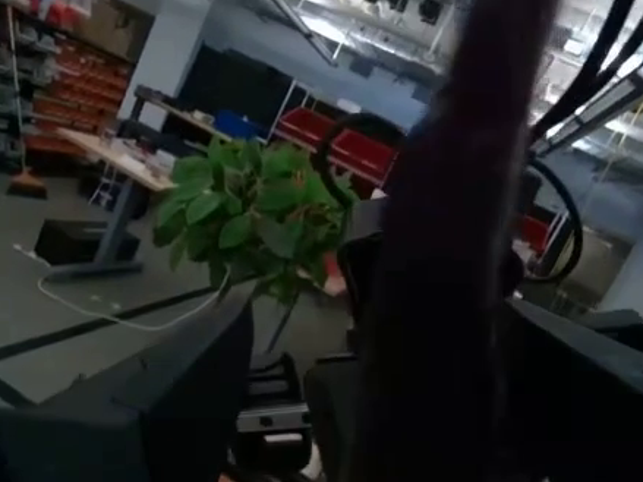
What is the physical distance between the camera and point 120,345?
8.141 feet

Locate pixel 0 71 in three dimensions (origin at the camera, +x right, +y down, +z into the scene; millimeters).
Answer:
(-2509, -1331, 3776)

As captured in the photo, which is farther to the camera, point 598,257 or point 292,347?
point 598,257

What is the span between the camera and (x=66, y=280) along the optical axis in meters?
2.876

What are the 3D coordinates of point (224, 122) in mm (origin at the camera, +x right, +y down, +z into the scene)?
(-971, -1197, 4823)

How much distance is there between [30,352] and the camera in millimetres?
2122

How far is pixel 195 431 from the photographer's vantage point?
74 millimetres

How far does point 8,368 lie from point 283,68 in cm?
402.7

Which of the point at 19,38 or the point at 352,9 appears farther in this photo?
the point at 352,9

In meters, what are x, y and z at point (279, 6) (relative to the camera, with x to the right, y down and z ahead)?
(-0.445, -2.478, 5.012)

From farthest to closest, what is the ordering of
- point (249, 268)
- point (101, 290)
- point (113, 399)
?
point (101, 290), point (249, 268), point (113, 399)

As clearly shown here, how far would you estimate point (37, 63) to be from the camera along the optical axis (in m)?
4.024

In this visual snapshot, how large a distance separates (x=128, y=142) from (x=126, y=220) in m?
0.501

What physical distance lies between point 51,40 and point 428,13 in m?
3.270

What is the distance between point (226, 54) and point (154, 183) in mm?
2899

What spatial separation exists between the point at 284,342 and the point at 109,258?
127.3 centimetres

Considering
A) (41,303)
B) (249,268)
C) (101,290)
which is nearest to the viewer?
(249,268)

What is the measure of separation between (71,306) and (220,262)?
8.230 ft

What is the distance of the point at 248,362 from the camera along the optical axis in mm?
101

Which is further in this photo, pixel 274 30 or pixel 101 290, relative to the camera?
pixel 274 30

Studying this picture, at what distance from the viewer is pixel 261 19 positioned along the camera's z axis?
5085 mm

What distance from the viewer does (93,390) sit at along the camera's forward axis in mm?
65

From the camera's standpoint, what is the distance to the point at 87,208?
4151 millimetres
